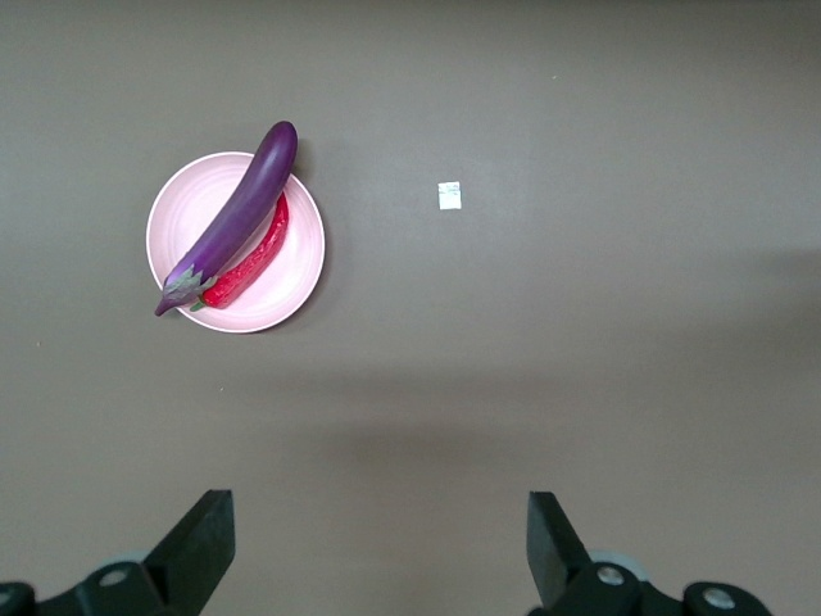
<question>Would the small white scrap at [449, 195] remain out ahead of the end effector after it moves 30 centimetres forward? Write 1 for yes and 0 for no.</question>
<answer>1</answer>
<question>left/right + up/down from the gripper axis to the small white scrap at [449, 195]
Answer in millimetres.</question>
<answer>49 millimetres right; 160 millimetres up.</answer>
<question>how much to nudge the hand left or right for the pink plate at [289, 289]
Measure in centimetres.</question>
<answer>13.4 centimetres left.</answer>
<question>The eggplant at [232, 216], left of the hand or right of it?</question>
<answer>Left.</answer>
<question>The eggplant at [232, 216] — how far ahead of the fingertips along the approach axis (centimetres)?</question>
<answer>35.8 centimetres.</answer>
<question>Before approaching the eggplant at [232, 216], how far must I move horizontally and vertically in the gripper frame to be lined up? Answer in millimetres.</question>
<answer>177 millimetres left; 131 millimetres up.</answer>
